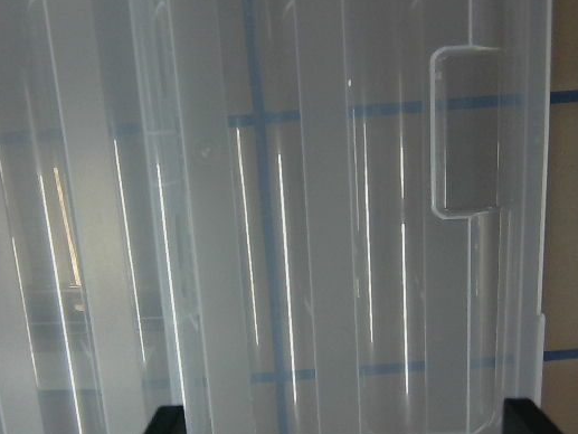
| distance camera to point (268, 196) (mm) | 459 |
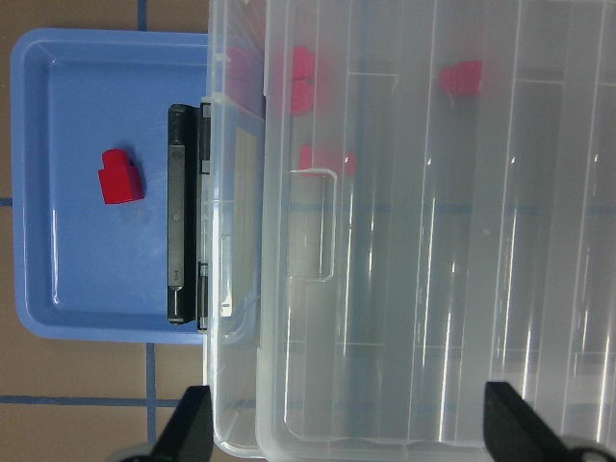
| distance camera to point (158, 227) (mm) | 507 |
